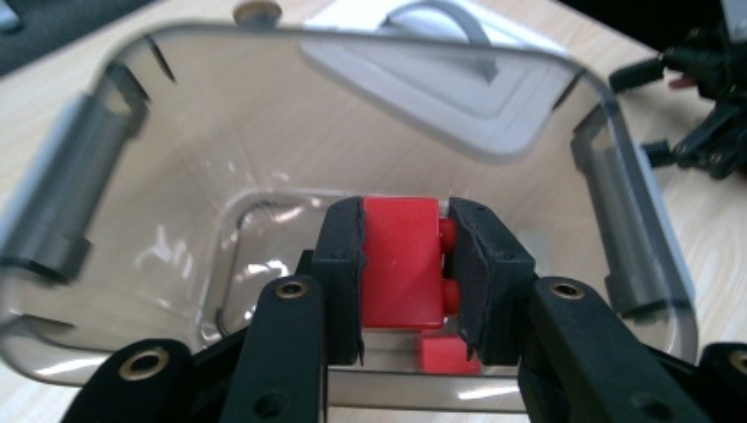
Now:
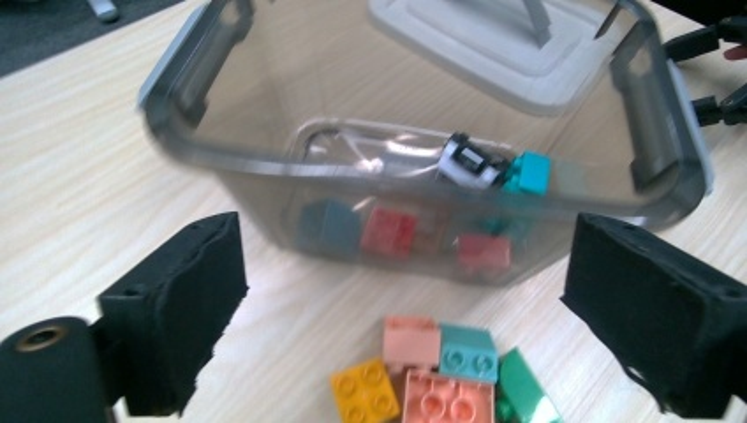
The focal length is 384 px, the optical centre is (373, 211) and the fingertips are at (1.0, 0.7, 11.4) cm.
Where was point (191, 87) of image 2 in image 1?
[63, 229]
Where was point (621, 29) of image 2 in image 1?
[581, 106]
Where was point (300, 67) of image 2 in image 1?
[216, 129]
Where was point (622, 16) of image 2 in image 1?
[582, 92]
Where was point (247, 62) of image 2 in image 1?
[147, 144]
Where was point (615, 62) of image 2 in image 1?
[577, 142]
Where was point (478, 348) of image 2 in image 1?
out of view
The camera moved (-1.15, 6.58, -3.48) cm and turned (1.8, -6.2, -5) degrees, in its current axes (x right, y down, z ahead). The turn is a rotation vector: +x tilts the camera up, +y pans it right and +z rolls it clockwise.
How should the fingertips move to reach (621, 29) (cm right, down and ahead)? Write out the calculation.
Match in image 1: (581, 106)
Lens distortion: small
Corrected for the turn = (581, 106) rotated by (-1.8, 6.2, 5) degrees = (645, 134)
Shift in y = 134 - 29 = 105 px
Pixels from centre = 134 - 211 = -77 px
Depth = (focal length × move down - pixels from centre × move ahead) / shift = (384 × 6.58 - (-77) × (-3.48)) / 105 = (2526.72 - 267.96) / 105 = 2258.76 / 105 = 21.5 cm
Right of the camera ≈ 14.1 cm
Down from the camera ≈ -10.4 cm
From the fingertips = (right, down, depth) - fingertips = (14.1, -10.4, 21.5) - (1.0, 0.7, 11.4) = (13.1, -11.1, 10.1) cm
Between the fingers? no
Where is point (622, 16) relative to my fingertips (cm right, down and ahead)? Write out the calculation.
Match in image 1: (582, 92)
Lens distortion: small
Corrected for the turn = (582, 92) rotated by (-1.8, 6.2, 5) degrees = (647, 119)
Shift in y = 119 - 16 = 103 px
Pixels from centre = 119 - 211 = -92 px
Depth = (focal length × move down - pixels from centre × move ahead) / shift = (384 × 6.58 - (-92) × (-3.48)) / 103 = (2526.72 - 320.16) / 103 = 2206.56 / 103 = 21.4 cm
Right of the camera ≈ 14.1 cm
Down from the camera ≈ -11.0 cm
From the fingertips = (right, down, depth) - fingertips = (14.1, -11.0, 21.4) - (1.0, 0.7, 11.4) = (13.1, -11.7, 10.0) cm
Between the fingers? no
